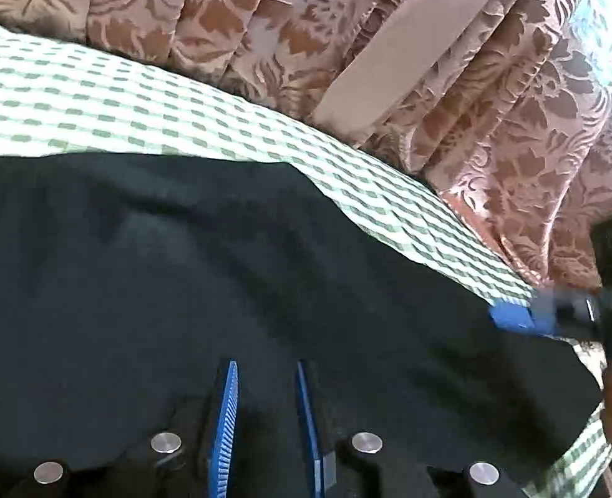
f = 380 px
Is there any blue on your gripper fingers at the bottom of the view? Yes, on both fingers.
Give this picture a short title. Black Fabric on a Checked Cloth
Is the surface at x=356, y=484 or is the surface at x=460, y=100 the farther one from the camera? The surface at x=460, y=100.
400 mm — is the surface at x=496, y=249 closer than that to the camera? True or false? False.
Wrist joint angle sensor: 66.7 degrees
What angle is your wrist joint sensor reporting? My wrist joint sensor reports 66.7 degrees.
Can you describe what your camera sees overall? A large piece of black fabric is spread over a green-and-white checked cloth, with my gripper fingers in front of it. Behind is brownish-pink fabric with a leafy pattern, and another blue-tipped device reaches in from the right.
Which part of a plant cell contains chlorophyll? The chloroplast
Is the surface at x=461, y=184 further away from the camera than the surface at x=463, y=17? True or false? True.
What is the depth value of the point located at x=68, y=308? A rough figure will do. 140 mm.
